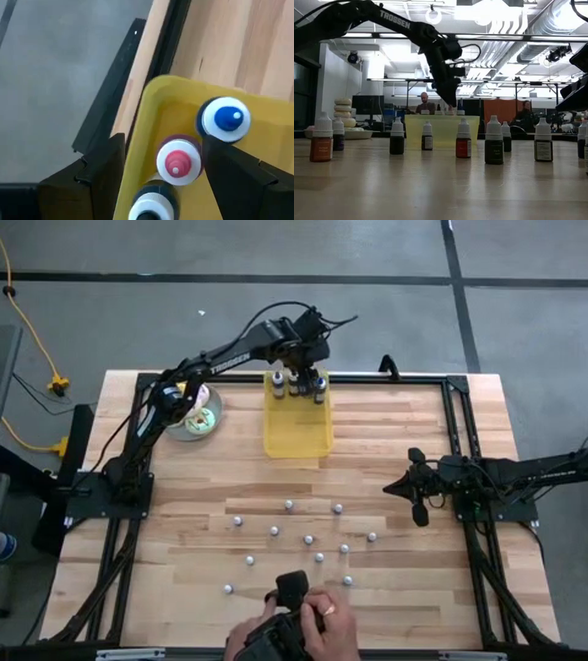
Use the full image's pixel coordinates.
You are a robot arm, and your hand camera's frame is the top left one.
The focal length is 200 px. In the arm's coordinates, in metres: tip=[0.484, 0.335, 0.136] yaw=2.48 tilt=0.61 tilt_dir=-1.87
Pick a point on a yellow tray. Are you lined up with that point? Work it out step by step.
Yellow tray: pixel (278, 130)
Where the gripper would land if lowered vertically: (171, 145)
Error right in the image ≈ 0.093 m
Error up in the image ≈ 0.017 m
Image right, in the arm's axes = (cos(yaw), sin(yaw)) = (cos(2.48), sin(2.48)) = (-0.789, 0.614)
Image up, in the arm's axes = (-sin(yaw), cos(yaw)) = (-0.614, -0.789)
Move = error right × image right + error up × image up = 0.093 × (-0.789, 0.614) + 0.017 × (-0.614, -0.789) = (-0.084, 0.044) m
Target = tip + move = (0.484, 0.335) + (-0.084, 0.044) = (0.400, 0.379) m
Distance to move = √((-0.084)² + 0.044²) = 0.095 m
Lined up (within 0.02 m)? 0.095 ≥ 0.02, so no
